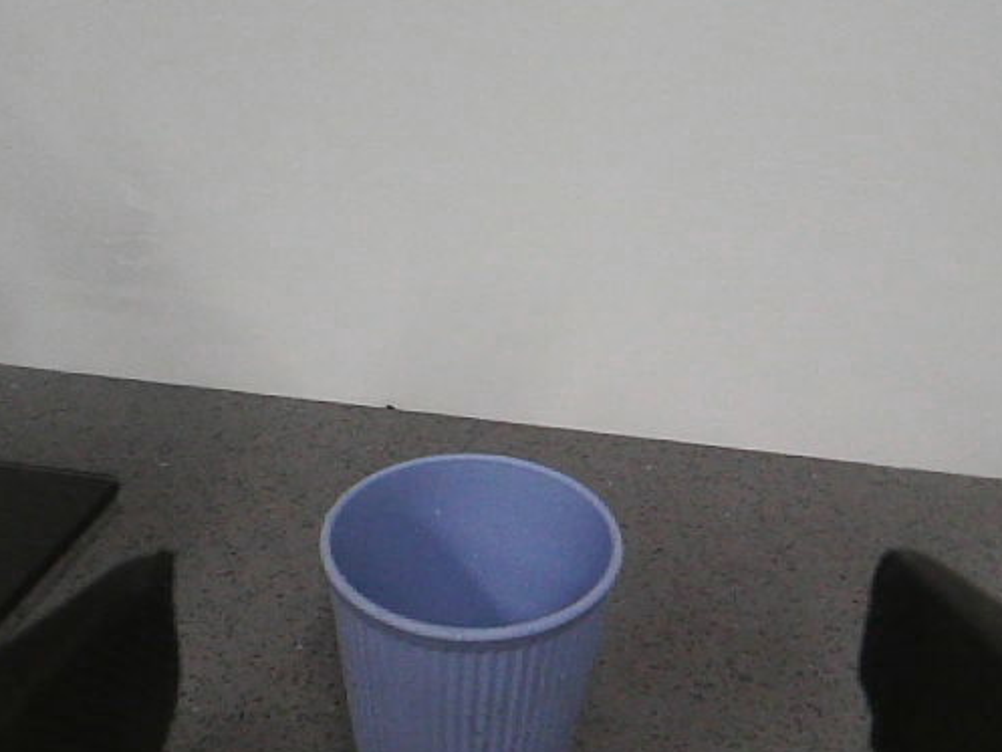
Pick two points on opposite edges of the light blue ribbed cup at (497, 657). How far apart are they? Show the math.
Actual span ≈ 6.7 cm
Endpoints: (341, 657), (595, 657)
Span in the image = 595 − 341 = 254 px
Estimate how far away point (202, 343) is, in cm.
54.7
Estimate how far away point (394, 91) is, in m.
0.48
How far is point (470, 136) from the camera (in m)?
0.49
